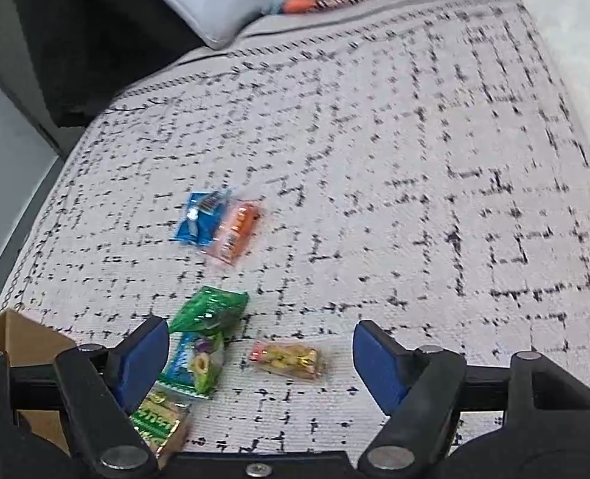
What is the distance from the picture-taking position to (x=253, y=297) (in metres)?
0.34

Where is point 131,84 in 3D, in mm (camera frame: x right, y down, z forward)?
(-254, -242, 648)

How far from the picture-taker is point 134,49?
0.61 meters

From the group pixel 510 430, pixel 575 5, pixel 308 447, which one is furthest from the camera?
pixel 575 5

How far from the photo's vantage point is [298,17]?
1.771 ft

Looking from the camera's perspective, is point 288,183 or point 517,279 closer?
point 517,279

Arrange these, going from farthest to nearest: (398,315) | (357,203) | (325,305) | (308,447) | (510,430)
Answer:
(357,203), (325,305), (398,315), (308,447), (510,430)

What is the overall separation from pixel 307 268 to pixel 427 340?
10.9 centimetres

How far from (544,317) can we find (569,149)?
0.465 feet

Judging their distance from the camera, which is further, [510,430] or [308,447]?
[308,447]

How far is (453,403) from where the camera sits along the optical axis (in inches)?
2.99

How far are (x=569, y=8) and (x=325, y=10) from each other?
0.31 meters

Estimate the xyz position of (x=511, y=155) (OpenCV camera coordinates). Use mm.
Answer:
(166, -62, 313)

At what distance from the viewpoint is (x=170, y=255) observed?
412 millimetres

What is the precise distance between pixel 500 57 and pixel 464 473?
424 millimetres

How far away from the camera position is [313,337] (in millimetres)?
297

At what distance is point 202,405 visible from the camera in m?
0.31

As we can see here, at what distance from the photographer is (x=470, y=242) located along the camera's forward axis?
28.6 cm

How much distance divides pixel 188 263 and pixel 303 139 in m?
0.16

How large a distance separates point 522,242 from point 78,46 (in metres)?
0.62

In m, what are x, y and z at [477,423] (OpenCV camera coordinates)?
(0.095, 0.095, 0.207)

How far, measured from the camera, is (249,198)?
1.361ft

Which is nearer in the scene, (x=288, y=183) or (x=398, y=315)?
(x=398, y=315)
